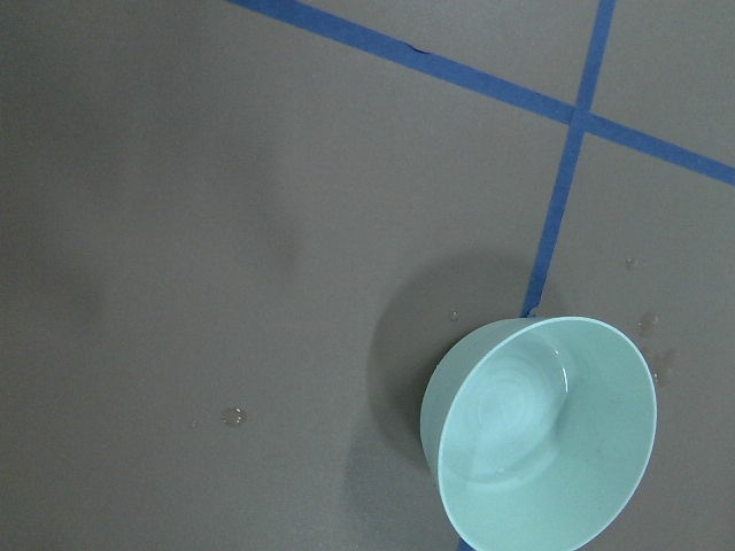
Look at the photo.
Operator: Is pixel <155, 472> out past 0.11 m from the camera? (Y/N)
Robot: Y
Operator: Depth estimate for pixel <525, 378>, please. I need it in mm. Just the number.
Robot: 280
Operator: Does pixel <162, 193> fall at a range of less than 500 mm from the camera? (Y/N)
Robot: Y
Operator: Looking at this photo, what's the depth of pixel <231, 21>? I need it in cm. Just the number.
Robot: 21.5
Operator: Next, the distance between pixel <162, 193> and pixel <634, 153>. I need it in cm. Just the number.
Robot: 23.9
